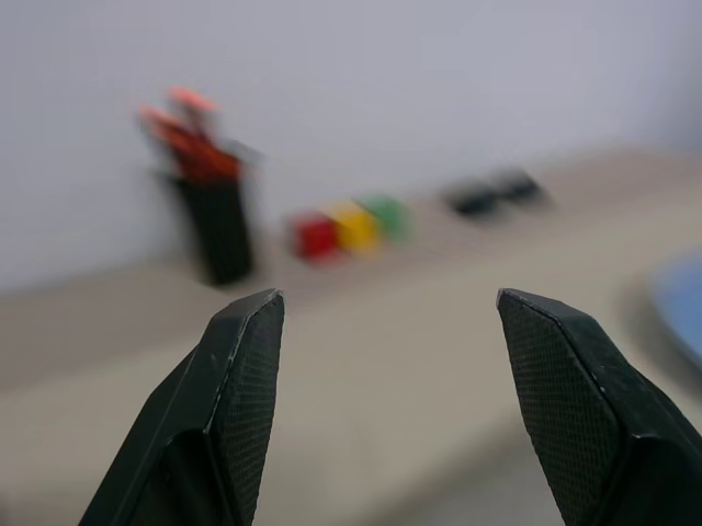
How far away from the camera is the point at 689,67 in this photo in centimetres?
82.6

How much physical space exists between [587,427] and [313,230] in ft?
1.492

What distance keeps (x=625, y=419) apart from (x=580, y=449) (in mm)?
11

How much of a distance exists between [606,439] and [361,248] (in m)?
0.464

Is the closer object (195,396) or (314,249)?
(195,396)

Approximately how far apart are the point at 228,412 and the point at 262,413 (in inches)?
0.69

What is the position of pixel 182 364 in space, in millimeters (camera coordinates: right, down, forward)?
(-27, 16, 70)

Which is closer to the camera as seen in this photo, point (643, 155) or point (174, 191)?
point (174, 191)

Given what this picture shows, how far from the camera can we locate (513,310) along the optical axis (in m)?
0.098

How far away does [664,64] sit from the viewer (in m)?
0.813

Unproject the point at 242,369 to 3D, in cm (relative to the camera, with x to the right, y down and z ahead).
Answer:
(-1.8, 1.7, 7.1)

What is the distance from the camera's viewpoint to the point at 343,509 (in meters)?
0.219

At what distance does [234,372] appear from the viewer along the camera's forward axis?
6.7 centimetres

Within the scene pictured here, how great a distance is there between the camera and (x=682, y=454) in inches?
2.17

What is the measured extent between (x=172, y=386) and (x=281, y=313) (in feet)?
0.129

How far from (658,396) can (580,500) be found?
0.80 inches

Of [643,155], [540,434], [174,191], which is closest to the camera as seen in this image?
[540,434]

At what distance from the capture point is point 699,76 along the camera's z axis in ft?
2.739

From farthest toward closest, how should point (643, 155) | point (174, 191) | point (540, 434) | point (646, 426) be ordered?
point (643, 155) > point (174, 191) > point (540, 434) > point (646, 426)

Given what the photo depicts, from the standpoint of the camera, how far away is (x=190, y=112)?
0.416 metres

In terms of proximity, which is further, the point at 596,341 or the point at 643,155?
the point at 643,155

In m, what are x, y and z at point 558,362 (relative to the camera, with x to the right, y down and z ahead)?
(0.036, 0.017, 0.073)

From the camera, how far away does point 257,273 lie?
1.598ft
